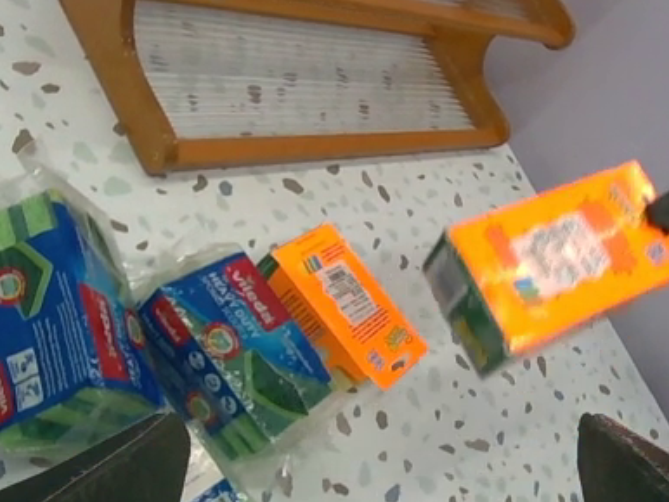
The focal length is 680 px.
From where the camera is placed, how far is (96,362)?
13.18 inches

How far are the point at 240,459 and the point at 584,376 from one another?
46.2cm

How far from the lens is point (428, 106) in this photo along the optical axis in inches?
32.82

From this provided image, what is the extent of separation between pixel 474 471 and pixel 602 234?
0.935ft

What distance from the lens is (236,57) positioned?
0.67 metres

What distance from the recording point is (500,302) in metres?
0.33

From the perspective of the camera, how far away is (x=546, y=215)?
35.9 cm

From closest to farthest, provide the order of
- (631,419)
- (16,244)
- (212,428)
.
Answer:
(16,244)
(212,428)
(631,419)

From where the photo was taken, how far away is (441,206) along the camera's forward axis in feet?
2.43

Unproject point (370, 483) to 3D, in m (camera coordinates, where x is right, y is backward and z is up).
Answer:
(0.027, -0.495, -0.175)

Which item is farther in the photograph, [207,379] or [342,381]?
[342,381]

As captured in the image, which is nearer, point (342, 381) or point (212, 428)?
point (212, 428)

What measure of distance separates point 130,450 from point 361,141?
0.58m

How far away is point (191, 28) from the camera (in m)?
0.65

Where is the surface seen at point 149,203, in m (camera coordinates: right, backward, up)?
(-0.134, -0.522, 0.034)

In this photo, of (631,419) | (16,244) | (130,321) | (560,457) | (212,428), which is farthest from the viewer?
(631,419)

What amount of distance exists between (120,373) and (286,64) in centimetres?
44.3

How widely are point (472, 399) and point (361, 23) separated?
46.0 cm

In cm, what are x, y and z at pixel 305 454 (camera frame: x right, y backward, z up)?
(-2.0, -48.0, -14.6)

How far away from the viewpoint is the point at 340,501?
47.4 centimetres

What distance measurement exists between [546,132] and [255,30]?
1.363 feet

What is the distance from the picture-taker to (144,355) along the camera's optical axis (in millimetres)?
399

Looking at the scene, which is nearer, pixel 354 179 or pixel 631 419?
pixel 354 179
